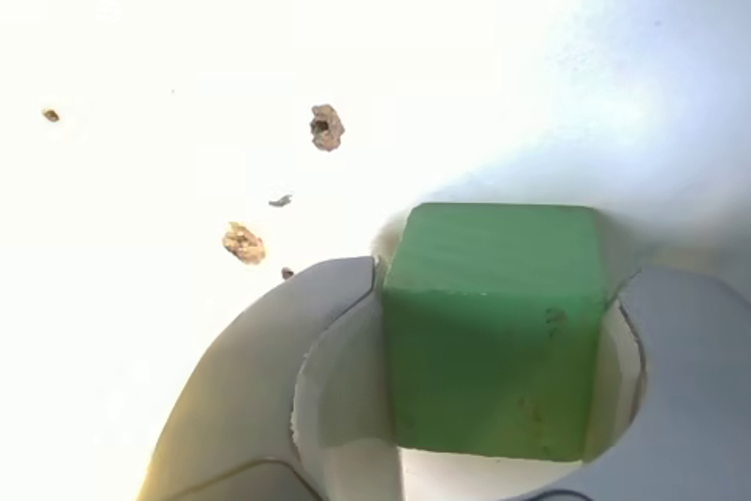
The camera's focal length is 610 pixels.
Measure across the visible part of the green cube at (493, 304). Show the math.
True size ≈ 5.3 cm
Endpoints: (483, 455), (501, 204)
Size in the image = sqrt((501 - 483)^2 + (455 - 204)^2) = 252 px
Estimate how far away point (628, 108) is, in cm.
12.1
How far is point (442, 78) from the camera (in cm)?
12.5
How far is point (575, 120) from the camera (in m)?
0.12
